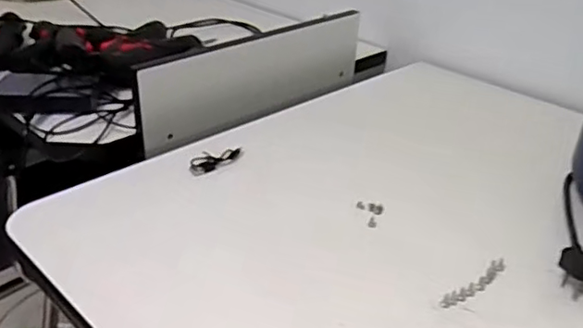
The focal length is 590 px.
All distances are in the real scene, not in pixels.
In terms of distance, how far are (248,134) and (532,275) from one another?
0.349 m

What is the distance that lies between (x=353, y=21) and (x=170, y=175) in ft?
1.392

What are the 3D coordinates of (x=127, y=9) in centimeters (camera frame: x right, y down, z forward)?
(-32.0, -30.0, 115.5)

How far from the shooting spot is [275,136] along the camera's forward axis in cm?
71.2

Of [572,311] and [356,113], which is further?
[356,113]

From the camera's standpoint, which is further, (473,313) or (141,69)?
(141,69)

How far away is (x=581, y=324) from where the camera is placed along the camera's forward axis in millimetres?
462

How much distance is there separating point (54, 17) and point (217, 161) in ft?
1.888

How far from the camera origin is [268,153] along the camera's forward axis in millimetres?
683

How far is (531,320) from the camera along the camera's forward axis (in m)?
0.468

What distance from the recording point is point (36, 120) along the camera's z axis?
2.393ft

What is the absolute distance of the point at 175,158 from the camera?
2.138 feet

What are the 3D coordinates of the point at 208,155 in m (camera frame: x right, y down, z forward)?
(-0.093, -0.010, 0.666)

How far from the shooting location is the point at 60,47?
808 millimetres

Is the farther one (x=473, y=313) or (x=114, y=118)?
(x=114, y=118)

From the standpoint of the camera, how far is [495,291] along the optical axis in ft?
1.634

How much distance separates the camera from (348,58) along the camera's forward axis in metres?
0.936

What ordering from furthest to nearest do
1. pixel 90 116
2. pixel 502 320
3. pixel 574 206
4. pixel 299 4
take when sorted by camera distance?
pixel 299 4
pixel 90 116
pixel 574 206
pixel 502 320

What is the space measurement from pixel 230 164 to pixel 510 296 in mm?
320

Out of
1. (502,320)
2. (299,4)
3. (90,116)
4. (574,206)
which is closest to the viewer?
(502,320)

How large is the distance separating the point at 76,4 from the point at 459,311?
0.932m

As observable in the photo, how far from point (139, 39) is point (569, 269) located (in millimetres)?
681

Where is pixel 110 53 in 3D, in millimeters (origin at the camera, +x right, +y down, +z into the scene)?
(-257, -157, 844)
